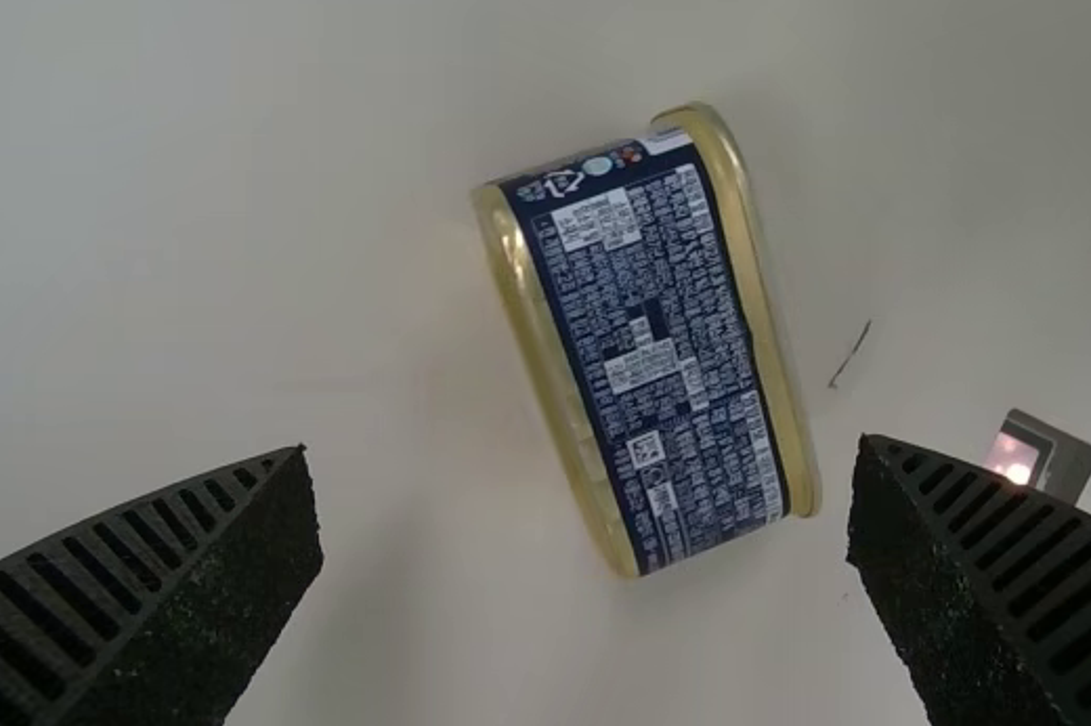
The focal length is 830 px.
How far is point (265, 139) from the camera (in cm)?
18.5
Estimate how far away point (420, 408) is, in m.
0.215
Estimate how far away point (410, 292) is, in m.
0.206
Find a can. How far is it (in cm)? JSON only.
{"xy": [622, 244], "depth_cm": 16.5}
